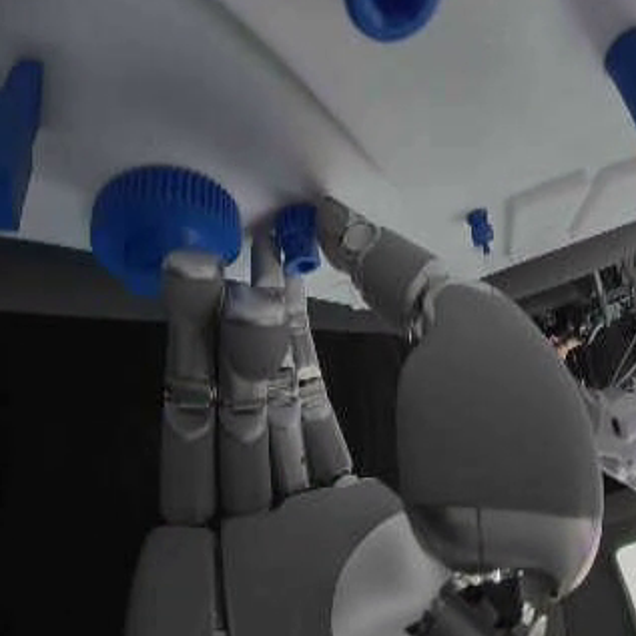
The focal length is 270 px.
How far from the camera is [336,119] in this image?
0.075 metres

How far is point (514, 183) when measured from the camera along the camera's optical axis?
4.38 inches

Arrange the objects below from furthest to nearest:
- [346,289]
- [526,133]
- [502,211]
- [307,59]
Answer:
[346,289] → [502,211] → [526,133] → [307,59]

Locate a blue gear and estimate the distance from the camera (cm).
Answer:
(163,219), 8.3 cm

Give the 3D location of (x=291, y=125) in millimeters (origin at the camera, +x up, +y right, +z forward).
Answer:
(48, -9, 77)

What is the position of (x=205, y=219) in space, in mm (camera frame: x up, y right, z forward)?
(28, -40, 90)

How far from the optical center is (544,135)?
75mm

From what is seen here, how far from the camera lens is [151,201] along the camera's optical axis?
0.255ft

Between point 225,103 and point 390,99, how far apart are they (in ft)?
0.153

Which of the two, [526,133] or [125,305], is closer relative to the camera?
[526,133]

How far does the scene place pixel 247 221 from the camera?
4.75 inches

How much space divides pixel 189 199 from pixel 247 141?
0.082 ft

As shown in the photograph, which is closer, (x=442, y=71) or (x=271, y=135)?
(x=442, y=71)

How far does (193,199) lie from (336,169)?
53 mm

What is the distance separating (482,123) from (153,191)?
11.3 cm

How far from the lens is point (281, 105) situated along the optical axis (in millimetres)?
70

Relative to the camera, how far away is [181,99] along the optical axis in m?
0.061

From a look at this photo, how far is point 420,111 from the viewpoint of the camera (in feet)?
0.234
